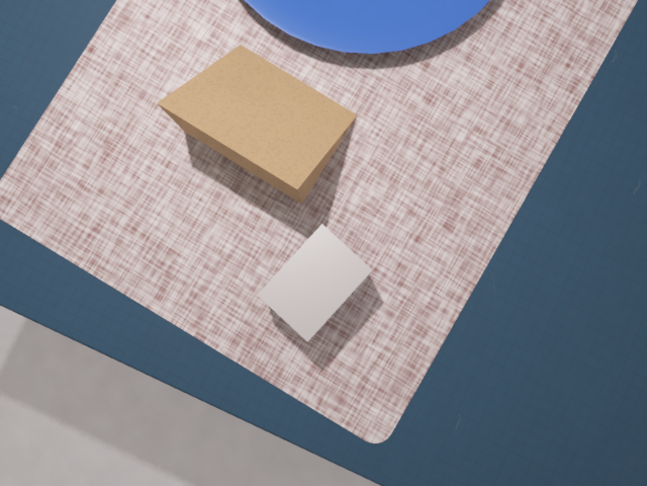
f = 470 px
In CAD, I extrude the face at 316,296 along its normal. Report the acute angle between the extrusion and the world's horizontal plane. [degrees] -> 90°
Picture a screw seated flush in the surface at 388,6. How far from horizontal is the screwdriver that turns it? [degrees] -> 73°
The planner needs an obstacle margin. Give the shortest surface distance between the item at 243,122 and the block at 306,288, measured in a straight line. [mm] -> 25 mm
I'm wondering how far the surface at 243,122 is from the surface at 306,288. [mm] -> 120 mm
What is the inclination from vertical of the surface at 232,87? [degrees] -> 54°
